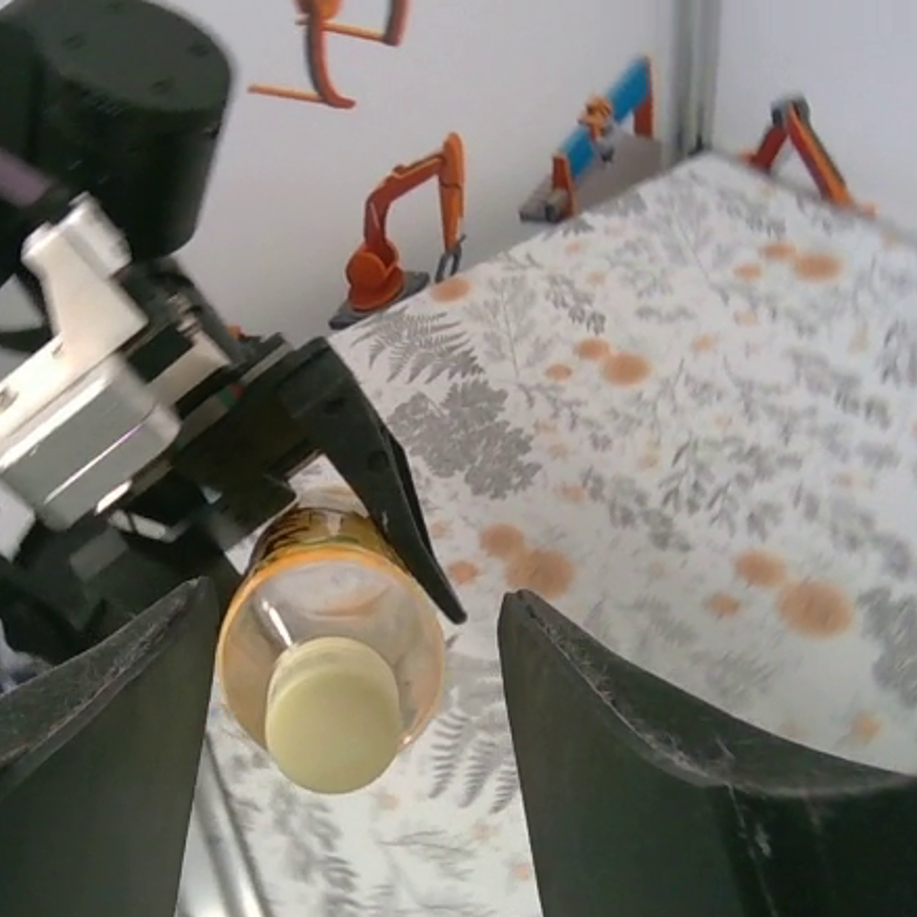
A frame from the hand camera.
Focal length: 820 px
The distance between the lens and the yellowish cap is 17.5 centimeters.
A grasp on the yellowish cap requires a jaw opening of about 2.9 centimeters.
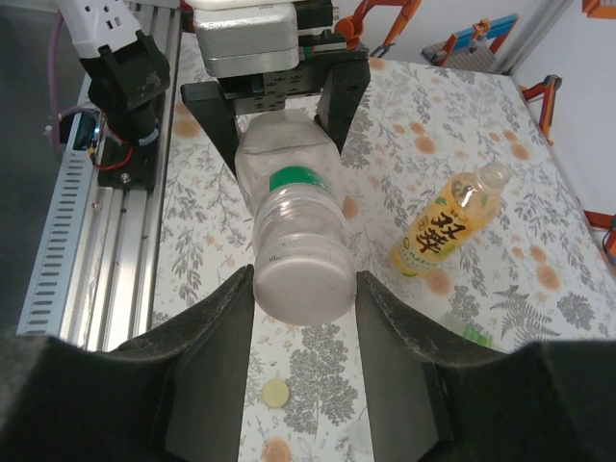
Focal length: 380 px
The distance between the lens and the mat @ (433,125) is 70.6 centimeters.
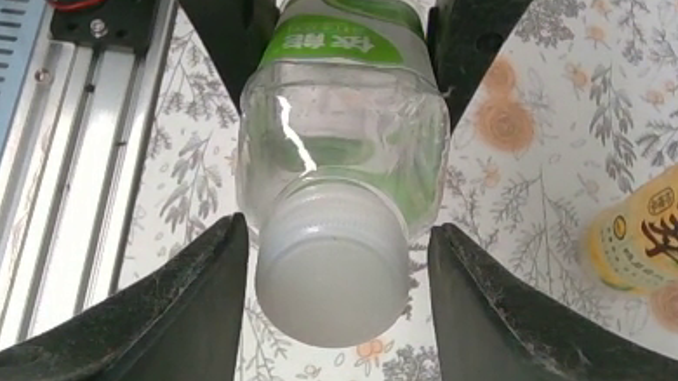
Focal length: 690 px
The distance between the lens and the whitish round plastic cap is 14.0 centimeters.
